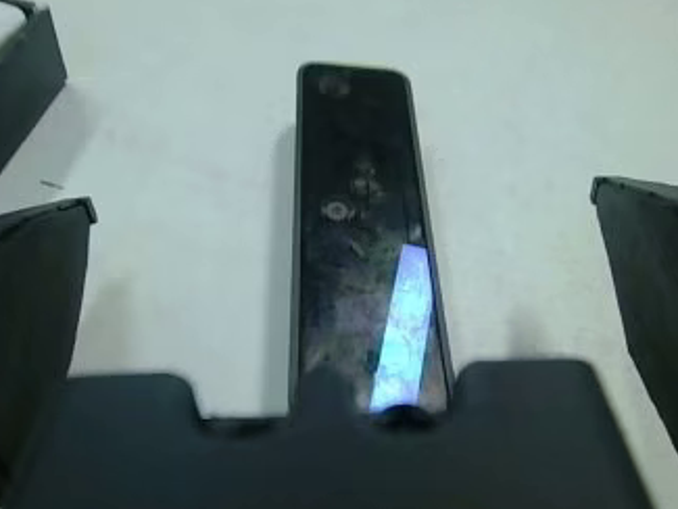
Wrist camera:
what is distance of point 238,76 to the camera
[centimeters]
16 centimeters
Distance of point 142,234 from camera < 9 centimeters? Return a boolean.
false
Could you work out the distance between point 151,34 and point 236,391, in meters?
0.11 meters
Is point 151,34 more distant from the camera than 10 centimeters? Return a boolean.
true
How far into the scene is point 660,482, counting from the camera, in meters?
0.11 meters
